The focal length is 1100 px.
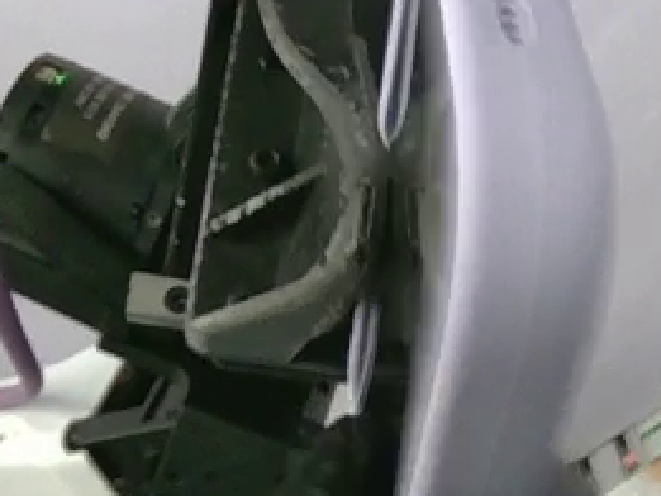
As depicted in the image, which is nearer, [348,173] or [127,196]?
[348,173]

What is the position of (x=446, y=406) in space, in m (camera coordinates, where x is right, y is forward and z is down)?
(0.010, 0.095, 0.014)

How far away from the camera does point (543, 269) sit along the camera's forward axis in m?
0.089

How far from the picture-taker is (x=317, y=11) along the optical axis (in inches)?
8.43

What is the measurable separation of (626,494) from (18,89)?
475mm

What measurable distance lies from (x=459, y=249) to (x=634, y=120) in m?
0.627

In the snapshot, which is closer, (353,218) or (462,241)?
(462,241)

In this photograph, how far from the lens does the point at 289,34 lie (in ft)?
0.681

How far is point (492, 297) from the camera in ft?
0.293

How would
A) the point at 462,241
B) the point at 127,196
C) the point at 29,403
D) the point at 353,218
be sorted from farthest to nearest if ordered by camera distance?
the point at 29,403 > the point at 127,196 > the point at 353,218 > the point at 462,241

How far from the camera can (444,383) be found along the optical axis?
0.094 meters

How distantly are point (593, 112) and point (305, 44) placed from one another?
11.6 cm

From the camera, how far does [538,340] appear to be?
0.091 meters

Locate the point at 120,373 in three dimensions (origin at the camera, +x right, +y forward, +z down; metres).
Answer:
(-0.069, 0.375, 0.042)

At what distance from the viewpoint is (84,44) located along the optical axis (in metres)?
0.667

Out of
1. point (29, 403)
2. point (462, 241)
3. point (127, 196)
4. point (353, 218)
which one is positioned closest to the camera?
point (462, 241)

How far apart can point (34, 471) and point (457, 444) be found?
0.302m

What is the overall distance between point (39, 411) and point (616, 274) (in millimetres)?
456

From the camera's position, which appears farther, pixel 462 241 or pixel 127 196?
pixel 127 196

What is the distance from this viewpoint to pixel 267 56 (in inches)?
9.02

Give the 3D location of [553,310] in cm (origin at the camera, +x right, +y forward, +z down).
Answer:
(1.9, 8.9, 0.5)

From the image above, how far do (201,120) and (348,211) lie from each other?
0.325 ft

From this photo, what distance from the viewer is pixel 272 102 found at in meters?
0.228
